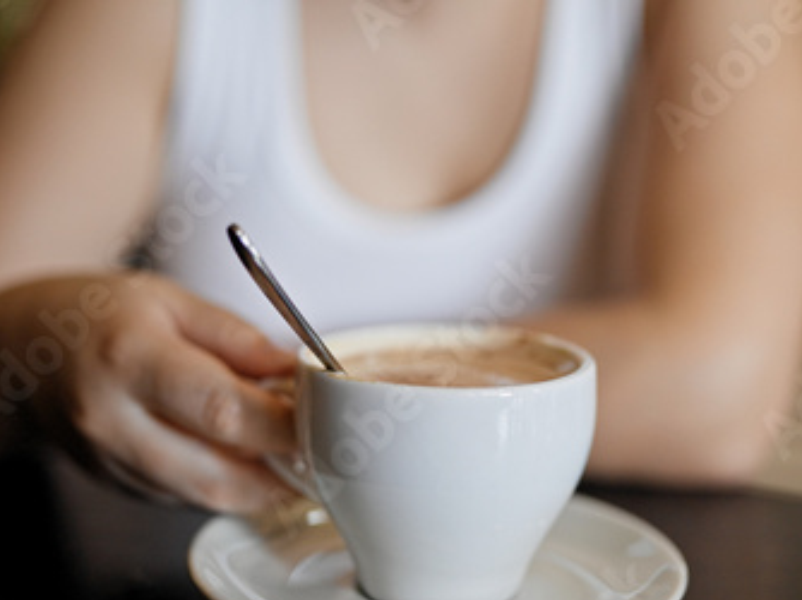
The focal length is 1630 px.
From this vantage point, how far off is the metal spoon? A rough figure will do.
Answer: 540 mm.
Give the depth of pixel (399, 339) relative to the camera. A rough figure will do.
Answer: 576 mm.
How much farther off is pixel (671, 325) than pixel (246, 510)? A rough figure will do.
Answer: The gap is 127 mm.
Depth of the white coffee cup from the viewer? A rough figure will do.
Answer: Roughly 502 mm.
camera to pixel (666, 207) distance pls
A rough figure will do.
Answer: 783 mm, roughly.
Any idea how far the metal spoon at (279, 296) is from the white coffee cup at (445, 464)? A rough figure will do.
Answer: It comes to 85 mm.
